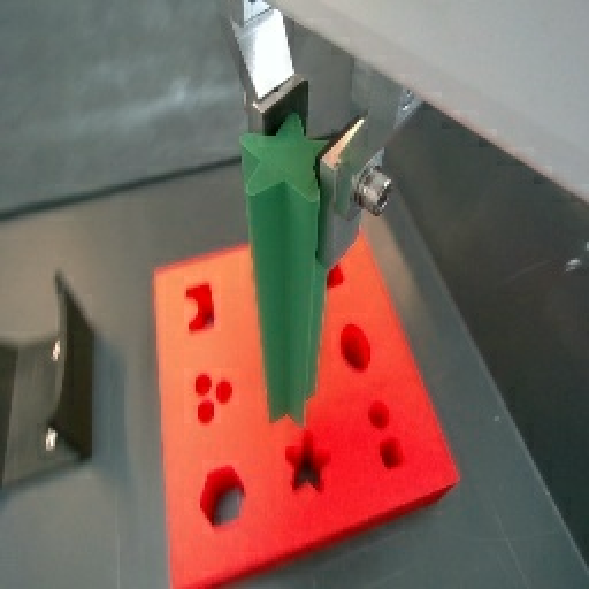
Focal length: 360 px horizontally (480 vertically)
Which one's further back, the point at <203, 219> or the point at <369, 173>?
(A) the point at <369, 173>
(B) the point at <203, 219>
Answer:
B
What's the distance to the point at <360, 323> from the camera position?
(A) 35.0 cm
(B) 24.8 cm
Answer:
A
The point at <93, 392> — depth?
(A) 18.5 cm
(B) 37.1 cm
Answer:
B
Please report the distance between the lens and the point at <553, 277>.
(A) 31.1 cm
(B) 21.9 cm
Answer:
A
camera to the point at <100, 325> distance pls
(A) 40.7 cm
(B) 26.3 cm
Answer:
A
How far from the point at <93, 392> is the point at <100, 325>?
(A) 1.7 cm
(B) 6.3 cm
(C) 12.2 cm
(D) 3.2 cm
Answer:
B
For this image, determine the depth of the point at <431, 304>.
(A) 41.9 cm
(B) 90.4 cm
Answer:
A
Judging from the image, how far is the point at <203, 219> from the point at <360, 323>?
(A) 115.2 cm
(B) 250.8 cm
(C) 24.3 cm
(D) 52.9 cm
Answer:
C
